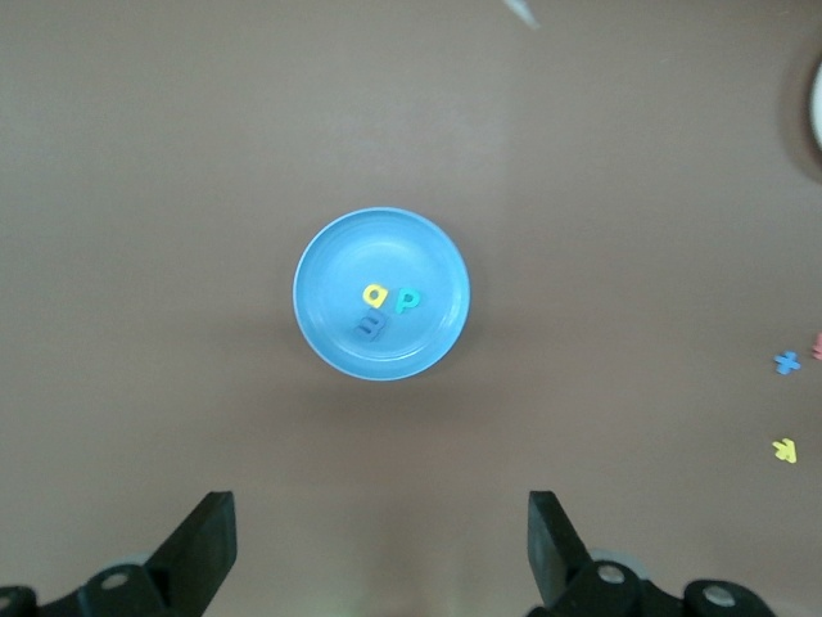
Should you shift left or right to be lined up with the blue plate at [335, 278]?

Left

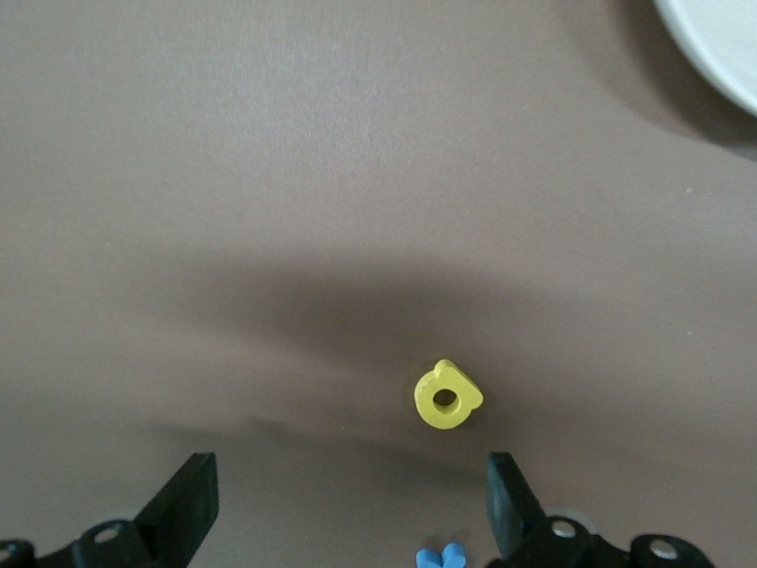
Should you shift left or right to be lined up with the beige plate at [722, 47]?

Right

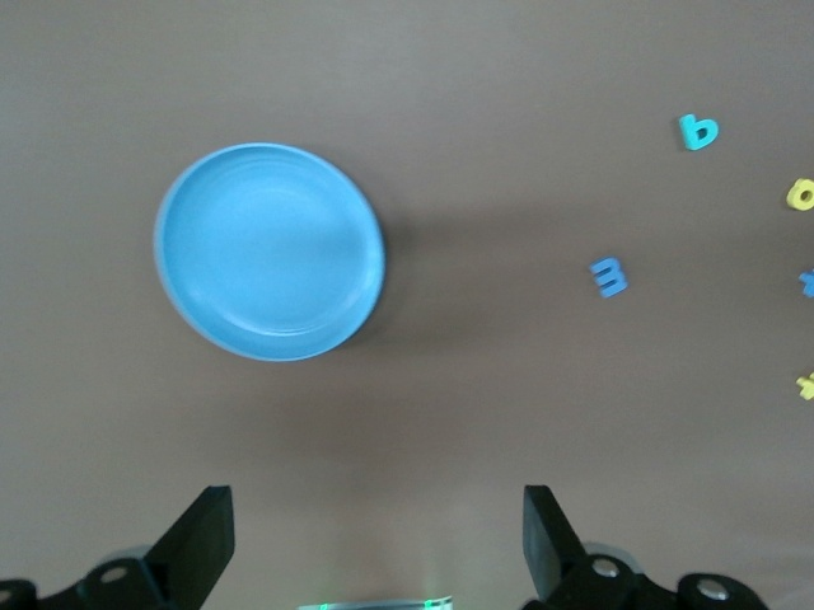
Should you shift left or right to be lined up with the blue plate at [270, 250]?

Left

